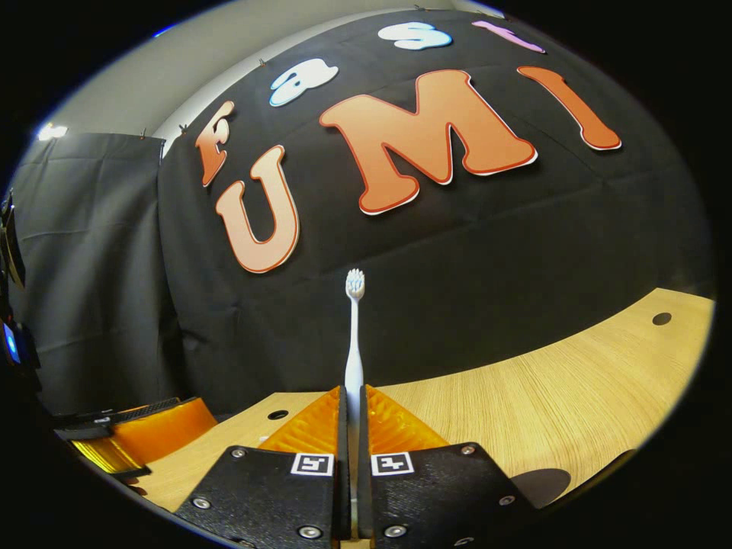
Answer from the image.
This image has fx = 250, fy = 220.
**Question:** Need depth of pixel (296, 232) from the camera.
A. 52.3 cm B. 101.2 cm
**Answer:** A. 52.3 cm

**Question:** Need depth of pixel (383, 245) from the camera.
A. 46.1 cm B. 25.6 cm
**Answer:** A. 46.1 cm

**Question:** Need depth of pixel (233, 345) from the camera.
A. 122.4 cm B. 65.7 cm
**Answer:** B. 65.7 cm

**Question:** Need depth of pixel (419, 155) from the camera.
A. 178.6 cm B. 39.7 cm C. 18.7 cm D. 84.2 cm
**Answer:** B. 39.7 cm

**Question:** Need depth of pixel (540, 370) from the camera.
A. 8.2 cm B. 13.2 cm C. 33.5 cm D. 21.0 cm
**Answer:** C. 33.5 cm

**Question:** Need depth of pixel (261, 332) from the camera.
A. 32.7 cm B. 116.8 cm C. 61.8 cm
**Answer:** C. 61.8 cm

